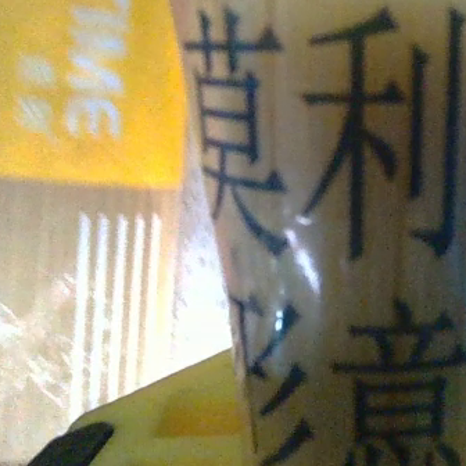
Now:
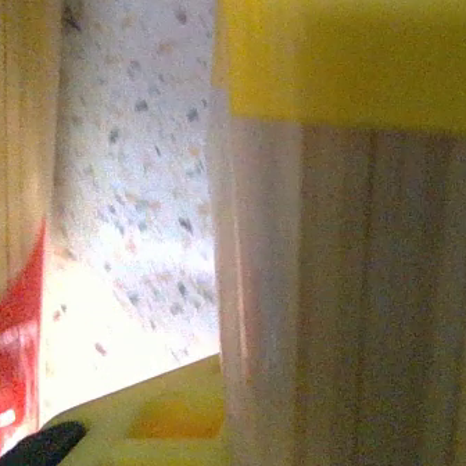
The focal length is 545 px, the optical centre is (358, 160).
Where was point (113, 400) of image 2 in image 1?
on the gripper
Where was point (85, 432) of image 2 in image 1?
on the gripper
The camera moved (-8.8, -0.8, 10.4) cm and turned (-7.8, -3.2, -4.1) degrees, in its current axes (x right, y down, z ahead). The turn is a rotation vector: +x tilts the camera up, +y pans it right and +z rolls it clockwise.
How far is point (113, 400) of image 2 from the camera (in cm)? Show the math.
Same point in image 1: it moves with the camera, so can't triangulate
Depth ≈ 6.8 cm
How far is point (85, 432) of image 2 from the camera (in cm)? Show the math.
Same point in image 1: it moves with the camera, so can't triangulate
Depth ≈ 6.1 cm
